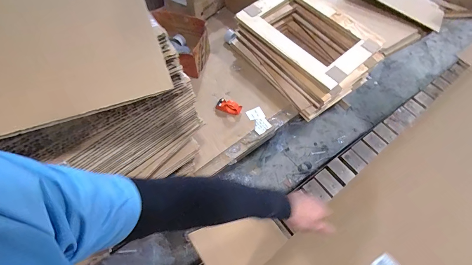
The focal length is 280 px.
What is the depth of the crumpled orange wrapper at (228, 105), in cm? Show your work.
Opposite edges: (217, 102), (240, 111)
Real size ≈ 13.5 cm
Size in pixels = √((240 - 217)² + (111 - 102)²) = 25 px
Distance from the camera = focal length × real size / size in pixels = 280 × 13.5 / 25 = 151.2 cm
